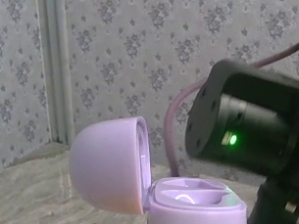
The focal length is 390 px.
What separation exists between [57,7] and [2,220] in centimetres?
46.4

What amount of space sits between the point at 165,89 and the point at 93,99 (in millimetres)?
186

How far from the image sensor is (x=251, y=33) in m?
0.69

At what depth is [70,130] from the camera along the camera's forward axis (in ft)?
3.11

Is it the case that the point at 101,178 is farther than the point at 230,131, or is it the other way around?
the point at 230,131

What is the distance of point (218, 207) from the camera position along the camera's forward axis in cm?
7.2

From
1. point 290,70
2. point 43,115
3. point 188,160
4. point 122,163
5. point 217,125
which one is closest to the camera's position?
point 122,163

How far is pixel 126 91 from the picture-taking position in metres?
0.85

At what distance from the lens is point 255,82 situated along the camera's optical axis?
22.7cm

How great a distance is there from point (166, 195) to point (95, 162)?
0.02m

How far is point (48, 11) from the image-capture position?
2.786 feet

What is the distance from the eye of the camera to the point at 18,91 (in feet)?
2.71

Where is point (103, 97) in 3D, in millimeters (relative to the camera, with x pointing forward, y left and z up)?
(880, 102, 32)

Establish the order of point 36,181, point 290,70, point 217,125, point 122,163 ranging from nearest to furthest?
point 122,163 < point 217,125 < point 290,70 < point 36,181

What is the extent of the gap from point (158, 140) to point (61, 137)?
0.25 m

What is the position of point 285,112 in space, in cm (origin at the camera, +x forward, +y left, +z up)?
(23.0, -8.3, -0.1)

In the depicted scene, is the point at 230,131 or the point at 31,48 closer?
the point at 230,131

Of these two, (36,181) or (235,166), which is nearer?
(235,166)

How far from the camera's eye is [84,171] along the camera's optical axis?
82mm

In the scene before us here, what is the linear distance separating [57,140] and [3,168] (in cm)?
20.0

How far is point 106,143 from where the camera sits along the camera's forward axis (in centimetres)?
8.0

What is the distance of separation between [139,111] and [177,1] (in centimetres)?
24.5

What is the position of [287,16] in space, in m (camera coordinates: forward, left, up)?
(0.658, -0.239, 0.163)
